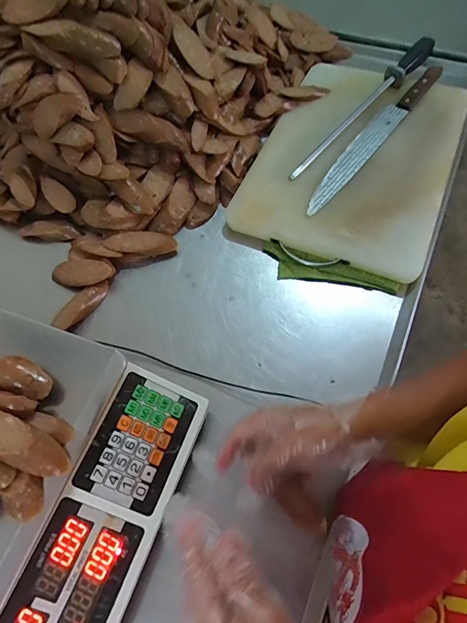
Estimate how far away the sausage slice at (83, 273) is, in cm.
57.7
